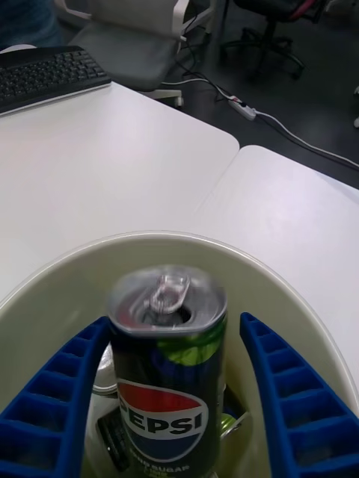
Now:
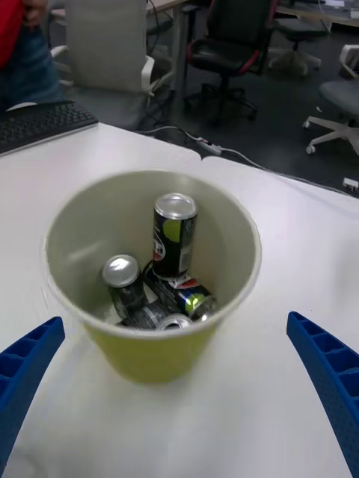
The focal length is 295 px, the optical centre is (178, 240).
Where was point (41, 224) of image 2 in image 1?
[20, 231]
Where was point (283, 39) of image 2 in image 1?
out of view
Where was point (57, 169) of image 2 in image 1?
[50, 149]
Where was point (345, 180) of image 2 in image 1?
out of view
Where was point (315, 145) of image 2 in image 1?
out of view
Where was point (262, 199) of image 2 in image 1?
[316, 219]
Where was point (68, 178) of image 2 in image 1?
[63, 164]
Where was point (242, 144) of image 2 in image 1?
[281, 108]
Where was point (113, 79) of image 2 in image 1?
[139, 15]
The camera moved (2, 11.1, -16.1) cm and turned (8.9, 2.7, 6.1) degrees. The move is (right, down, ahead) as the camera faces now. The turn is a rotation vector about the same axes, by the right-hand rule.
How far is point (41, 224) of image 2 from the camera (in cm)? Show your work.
In image 1: (20, 231)
Lens distortion: small
Corrected for the turn = (20, 231) rotated by (-8.9, -2.7, -6.1) degrees = (2, 296)
Shift in y = 296 - 224 = 72 px
Pixels from centre = 296 - 240 = 56 px
Depth = (focal length * move down - pixels from centre * move ahead) / shift = (295 * 11.1 - 56 * (-16.1)) / 72 = (3274.5 - (-901.6)) / 72 = 4176.1 / 72 = 58.0 cm
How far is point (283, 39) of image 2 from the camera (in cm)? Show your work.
In image 1: out of view, so can't triangulate
Depth by eye: about 361.5 cm
